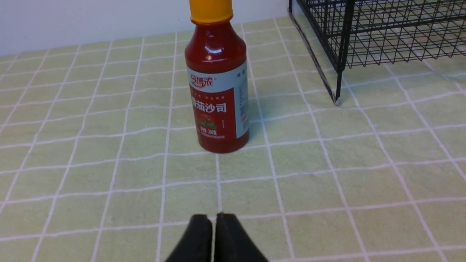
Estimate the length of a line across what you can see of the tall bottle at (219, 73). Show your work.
Actual size ≈ 4.8 cm
Edges: (188, 75), (247, 73)
Size in the image = √((247 − 188)² + (75 − 73)²) = 59 px
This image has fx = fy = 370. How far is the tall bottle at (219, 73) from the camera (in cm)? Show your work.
Depth = focal length × actual size ÷ size in the image = 370 × 4.8 ÷ 59 = 30.1 cm
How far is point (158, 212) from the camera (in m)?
0.30
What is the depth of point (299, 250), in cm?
26.3
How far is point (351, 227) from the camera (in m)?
0.27
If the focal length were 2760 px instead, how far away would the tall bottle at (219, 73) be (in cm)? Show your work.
Depth = focal length × actual size ÷ size in the image = 2760 × 4.8 ÷ 59 = 224.5 cm
